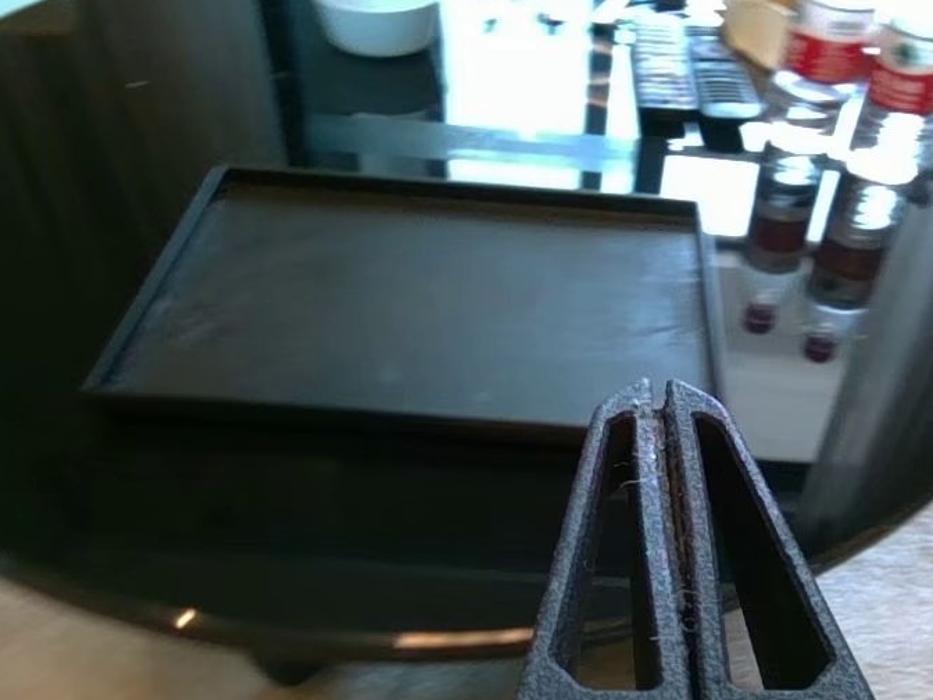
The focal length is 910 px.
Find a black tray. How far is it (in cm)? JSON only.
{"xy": [361, 299], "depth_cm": 59.0}
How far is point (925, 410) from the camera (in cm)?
55.0
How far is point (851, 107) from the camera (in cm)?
74.5
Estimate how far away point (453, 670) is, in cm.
92.3
